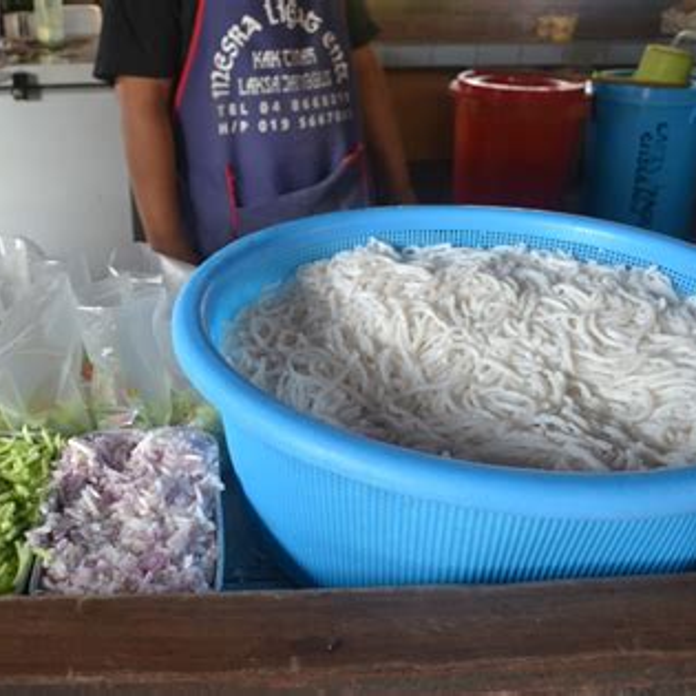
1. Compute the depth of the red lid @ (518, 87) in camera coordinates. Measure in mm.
roughly 2736 mm
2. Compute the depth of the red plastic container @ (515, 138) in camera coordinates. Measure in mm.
roughly 2765 mm
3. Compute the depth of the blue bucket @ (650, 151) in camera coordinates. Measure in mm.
roughly 2700 mm
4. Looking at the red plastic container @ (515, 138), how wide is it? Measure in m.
roughly 0.339 m
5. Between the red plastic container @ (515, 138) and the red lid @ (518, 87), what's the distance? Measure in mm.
roughly 122 mm
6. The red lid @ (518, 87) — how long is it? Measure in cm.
roughly 32.7 cm
